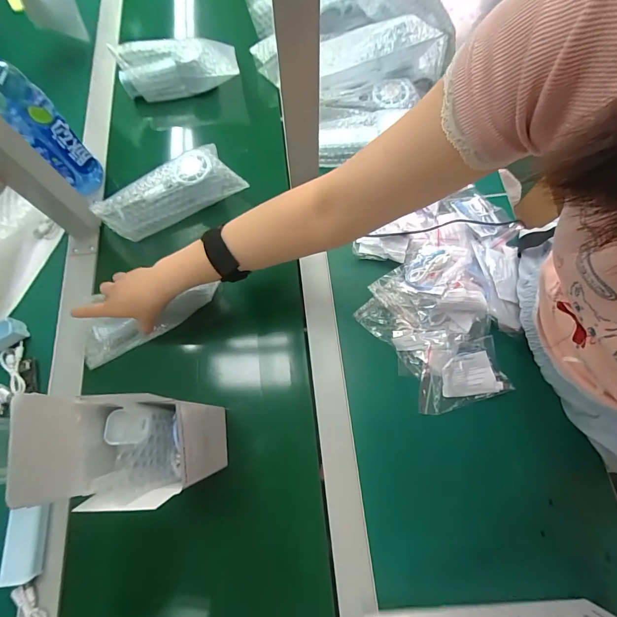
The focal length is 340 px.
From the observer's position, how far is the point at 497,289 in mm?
470

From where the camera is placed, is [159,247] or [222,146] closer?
[159,247]

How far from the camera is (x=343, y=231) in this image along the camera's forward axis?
33.0cm

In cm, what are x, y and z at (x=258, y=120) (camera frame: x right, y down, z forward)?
(-9.9, -37.4, 68.6)

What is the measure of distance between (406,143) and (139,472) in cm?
32.2

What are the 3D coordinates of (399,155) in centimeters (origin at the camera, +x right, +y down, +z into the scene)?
(6.4, -10.7, 24.2)

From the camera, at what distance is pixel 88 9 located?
0.778 meters

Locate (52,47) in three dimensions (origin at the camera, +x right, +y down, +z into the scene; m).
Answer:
(-0.481, -0.490, 0.647)

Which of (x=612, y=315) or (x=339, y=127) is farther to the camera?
(x=339, y=127)

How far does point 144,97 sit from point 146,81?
0.035m

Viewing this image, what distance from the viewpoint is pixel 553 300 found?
0.325 meters

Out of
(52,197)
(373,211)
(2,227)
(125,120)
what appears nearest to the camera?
(373,211)

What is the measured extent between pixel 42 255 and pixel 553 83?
629mm

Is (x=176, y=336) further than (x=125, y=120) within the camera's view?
No

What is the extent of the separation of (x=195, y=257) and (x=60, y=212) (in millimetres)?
239

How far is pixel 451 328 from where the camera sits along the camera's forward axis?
451 millimetres

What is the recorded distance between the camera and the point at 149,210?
0.481 metres

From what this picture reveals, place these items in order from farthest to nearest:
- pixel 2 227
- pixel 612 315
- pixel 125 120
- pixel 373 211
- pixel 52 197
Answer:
1. pixel 125 120
2. pixel 2 227
3. pixel 52 197
4. pixel 373 211
5. pixel 612 315

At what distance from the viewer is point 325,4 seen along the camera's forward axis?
1.747 ft

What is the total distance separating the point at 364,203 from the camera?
11.01 inches

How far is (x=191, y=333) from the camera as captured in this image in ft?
1.737

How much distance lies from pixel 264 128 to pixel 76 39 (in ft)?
1.169

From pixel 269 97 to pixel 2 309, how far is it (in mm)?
562
